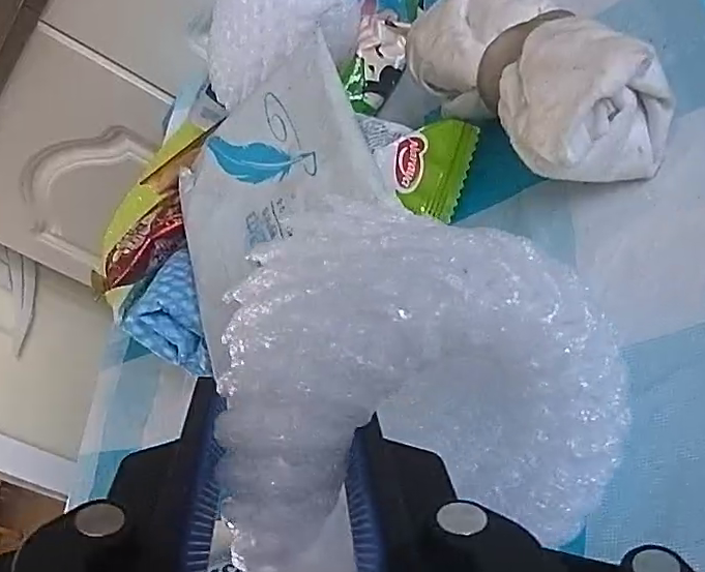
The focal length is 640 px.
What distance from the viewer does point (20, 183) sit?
64.9 cm

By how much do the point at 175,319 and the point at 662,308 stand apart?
17.6 centimetres

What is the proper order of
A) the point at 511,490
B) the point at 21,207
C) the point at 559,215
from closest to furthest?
the point at 511,490 → the point at 559,215 → the point at 21,207

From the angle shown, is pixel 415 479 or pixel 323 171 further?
pixel 323 171

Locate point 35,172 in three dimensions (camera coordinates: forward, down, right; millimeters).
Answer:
(631, -122, -347)

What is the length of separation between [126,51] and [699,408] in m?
0.501

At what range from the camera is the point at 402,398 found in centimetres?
12.3

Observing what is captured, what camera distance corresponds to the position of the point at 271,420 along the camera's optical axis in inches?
4.52

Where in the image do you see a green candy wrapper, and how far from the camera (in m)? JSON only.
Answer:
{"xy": [433, 170], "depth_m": 0.196}

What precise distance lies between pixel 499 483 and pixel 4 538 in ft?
9.850

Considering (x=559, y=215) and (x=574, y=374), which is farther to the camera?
(x=559, y=215)

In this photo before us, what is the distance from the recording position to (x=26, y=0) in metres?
0.421

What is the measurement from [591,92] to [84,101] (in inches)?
20.57

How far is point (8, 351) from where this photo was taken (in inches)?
32.09

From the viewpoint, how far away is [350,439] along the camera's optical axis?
0.116 meters

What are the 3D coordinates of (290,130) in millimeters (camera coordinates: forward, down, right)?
(212, -53, -21)

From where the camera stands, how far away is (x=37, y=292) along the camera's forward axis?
86.9 centimetres

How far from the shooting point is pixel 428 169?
197 millimetres
